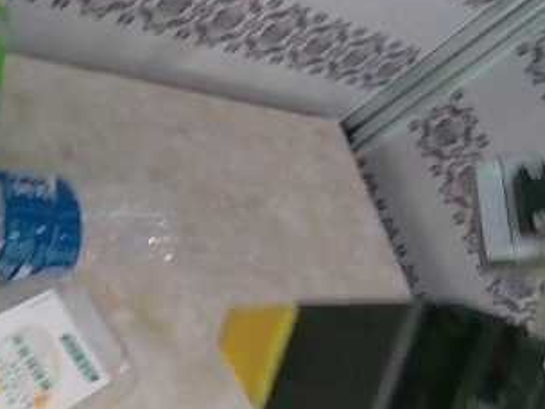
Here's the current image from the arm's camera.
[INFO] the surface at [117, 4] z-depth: 21.4 inches
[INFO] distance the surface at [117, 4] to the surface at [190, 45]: 3.7 inches
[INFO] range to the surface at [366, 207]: 29.8 inches
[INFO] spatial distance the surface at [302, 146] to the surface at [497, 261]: 18.9 inches
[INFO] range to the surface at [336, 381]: 8.2 inches
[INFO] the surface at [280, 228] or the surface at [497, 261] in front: the surface at [497, 261]
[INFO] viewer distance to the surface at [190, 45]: 24.6 inches
